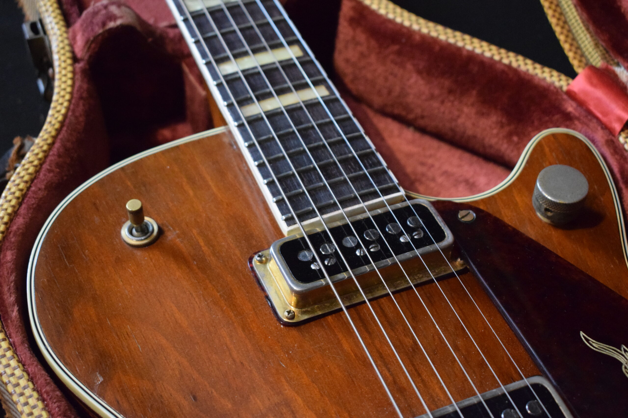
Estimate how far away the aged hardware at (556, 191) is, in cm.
46.6
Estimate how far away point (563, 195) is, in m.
0.459
